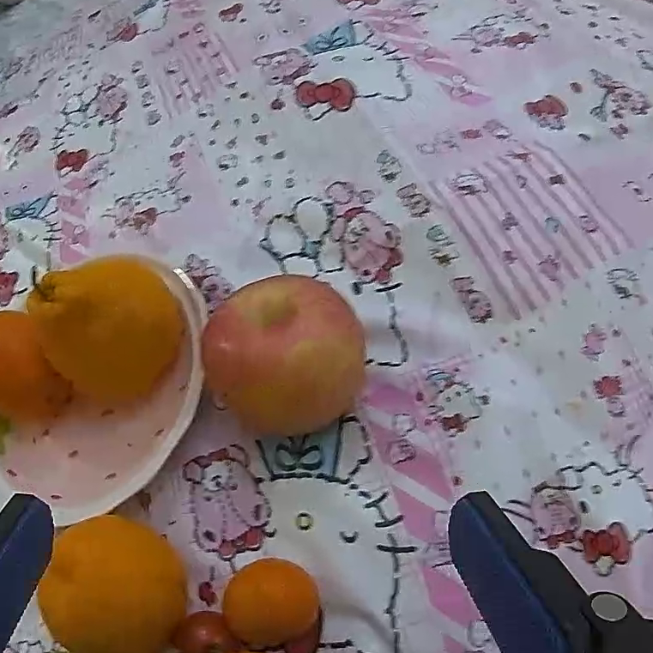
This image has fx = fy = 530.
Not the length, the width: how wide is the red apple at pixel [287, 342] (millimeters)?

79 millimeters

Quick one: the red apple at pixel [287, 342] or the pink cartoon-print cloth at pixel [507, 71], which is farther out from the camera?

The pink cartoon-print cloth

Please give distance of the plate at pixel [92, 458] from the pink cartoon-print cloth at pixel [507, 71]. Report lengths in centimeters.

40.0 centimeters

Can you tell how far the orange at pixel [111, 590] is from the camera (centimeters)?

22.3 centimeters

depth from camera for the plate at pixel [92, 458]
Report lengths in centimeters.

33.1 centimeters

